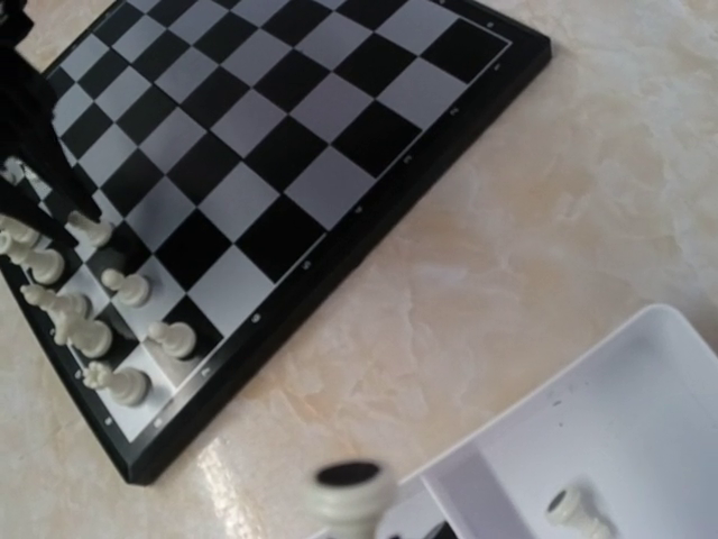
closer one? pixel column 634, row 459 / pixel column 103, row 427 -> Between pixel column 634, row 459 and pixel column 103, row 427, the one that comes first in depth is pixel column 634, row 459.
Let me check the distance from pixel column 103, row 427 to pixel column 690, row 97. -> The direct distance between pixel column 103, row 427 and pixel column 690, row 97 works out to 314 millimeters.
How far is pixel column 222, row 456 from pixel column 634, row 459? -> Going straight from pixel column 222, row 456 to pixel column 634, row 459 covers 169 millimeters.
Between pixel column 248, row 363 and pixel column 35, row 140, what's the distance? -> Pixel column 35, row 140 lies at a distance from pixel column 248, row 363 of about 128 millimeters.
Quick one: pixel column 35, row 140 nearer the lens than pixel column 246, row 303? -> yes
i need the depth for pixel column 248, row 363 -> In this image, the depth of pixel column 248, row 363 is roughly 241 millimeters.
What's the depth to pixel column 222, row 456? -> The scene depth at pixel column 222, row 456 is 242 millimeters.
